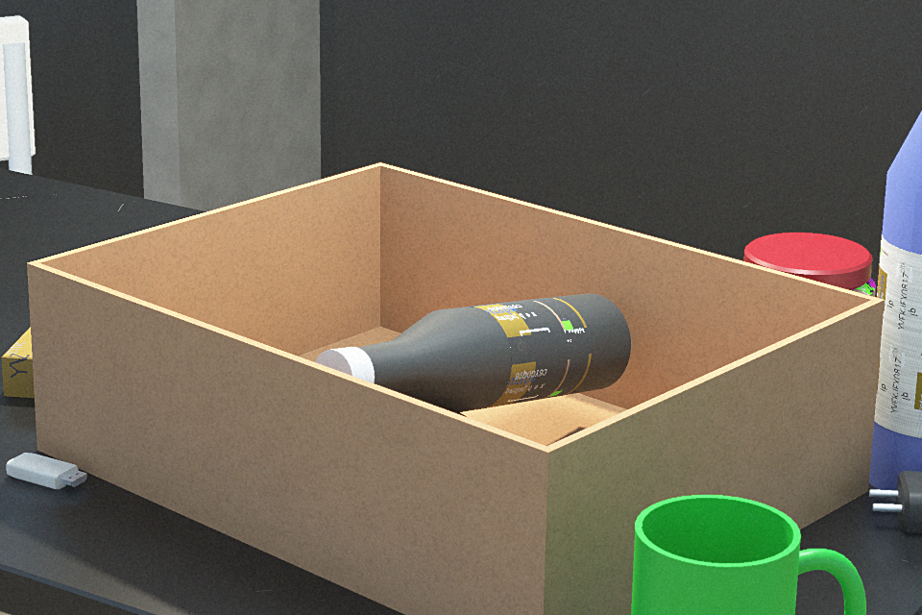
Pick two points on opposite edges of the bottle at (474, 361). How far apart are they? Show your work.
True size ≈ 5.9 cm
Edge pixels: (466, 306), (482, 409)
Apparent size = √((482 - 466)² + (409 - 306)²) = 104 px
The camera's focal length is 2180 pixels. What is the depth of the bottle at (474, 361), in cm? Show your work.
Distance from the camera = focal length · true size / apparent size = 2180 · 5.9 / 104 = 123.7 cm
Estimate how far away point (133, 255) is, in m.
1.34
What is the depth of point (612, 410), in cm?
139.0
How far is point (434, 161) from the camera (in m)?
4.37
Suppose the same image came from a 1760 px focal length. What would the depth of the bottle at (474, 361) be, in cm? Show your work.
Distance from the camera = focal length · true size / apparent size = 1760 · 5.9 / 104 = 99.8 cm
